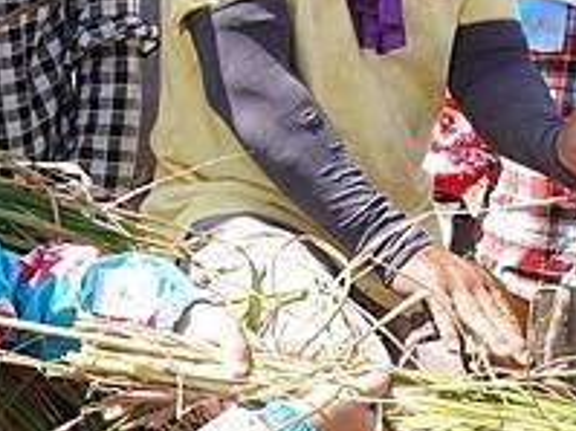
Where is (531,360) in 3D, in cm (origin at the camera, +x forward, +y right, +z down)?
(200, 26, 15)

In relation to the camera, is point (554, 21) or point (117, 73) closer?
point (117, 73)

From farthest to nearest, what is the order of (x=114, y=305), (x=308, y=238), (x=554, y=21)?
(x=554, y=21) > (x=308, y=238) > (x=114, y=305)

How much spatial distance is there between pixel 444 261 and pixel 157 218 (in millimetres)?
398

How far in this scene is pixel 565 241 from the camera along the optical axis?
10.3ft

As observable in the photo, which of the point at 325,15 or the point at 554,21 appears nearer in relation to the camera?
the point at 325,15

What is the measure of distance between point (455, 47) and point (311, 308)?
74 centimetres

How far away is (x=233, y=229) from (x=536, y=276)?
0.95m

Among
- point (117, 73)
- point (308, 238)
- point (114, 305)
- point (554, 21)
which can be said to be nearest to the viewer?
point (114, 305)

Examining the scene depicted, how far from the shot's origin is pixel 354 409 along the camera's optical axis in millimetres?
1566

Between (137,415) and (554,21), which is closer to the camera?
(137,415)

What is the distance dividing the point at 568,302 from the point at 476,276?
22cm

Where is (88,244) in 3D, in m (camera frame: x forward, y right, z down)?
(2.10, -0.23, 0.03)

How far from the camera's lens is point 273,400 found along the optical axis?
5.16ft

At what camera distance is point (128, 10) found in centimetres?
279

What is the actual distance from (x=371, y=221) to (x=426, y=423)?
27.7 inches

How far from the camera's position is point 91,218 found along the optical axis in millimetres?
2193

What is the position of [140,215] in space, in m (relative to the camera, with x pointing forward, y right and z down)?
(2.28, -0.18, 0.00)

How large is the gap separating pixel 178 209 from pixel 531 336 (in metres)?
0.61

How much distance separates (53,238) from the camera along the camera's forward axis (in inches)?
84.6

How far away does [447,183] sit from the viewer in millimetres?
3375

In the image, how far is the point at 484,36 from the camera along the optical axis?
104 inches

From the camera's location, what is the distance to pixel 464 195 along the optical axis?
11.5 feet
